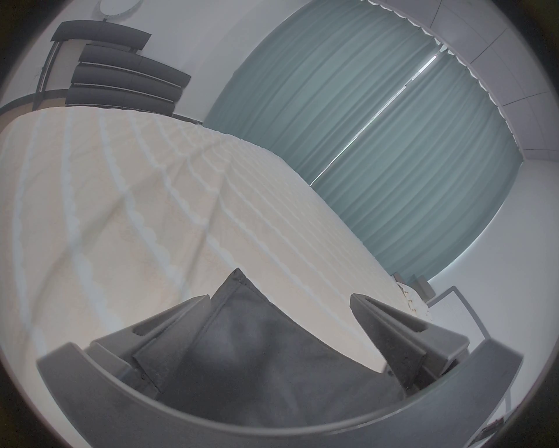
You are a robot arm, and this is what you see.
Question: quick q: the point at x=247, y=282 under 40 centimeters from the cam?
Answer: Yep

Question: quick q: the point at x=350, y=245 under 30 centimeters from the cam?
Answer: Nope

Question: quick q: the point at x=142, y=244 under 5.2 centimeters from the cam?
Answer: Nope

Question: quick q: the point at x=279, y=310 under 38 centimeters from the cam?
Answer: Yep

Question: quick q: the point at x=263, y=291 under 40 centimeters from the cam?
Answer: Yep

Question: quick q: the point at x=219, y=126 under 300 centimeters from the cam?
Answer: Yep

